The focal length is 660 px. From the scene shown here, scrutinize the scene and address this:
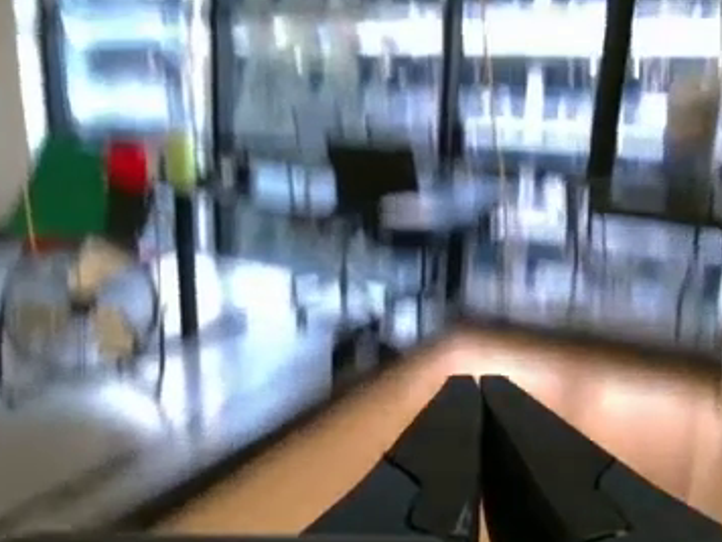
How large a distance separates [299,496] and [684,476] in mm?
296

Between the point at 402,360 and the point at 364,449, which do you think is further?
the point at 402,360

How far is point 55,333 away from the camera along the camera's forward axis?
2.588 meters

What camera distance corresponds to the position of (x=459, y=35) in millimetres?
3349

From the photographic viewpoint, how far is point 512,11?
10.612 ft

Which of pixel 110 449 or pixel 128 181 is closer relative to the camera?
pixel 110 449

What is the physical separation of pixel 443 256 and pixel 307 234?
1.447 meters

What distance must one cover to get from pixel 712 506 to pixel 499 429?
46.1 centimetres

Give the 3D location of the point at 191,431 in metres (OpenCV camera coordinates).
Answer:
(-0.585, 0.558, 2.297)

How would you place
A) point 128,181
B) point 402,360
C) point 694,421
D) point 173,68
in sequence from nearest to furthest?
point 694,421, point 402,360, point 128,181, point 173,68

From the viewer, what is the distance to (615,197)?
1.065 metres

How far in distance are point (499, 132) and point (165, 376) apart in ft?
6.585

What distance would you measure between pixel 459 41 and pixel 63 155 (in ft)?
6.383

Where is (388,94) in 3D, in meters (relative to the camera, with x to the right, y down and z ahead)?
(0.152, -0.946, 3.556)

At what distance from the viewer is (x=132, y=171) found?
268.2 cm

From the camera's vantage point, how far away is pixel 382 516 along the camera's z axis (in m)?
0.061

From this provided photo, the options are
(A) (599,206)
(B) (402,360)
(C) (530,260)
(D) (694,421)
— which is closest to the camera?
(D) (694,421)

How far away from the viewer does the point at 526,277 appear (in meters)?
3.403

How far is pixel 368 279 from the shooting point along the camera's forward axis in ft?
11.623

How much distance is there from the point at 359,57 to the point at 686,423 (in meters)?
3.277

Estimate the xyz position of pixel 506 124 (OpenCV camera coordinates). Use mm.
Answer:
(747, -747, 3349)

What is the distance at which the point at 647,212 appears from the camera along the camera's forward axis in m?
1.020
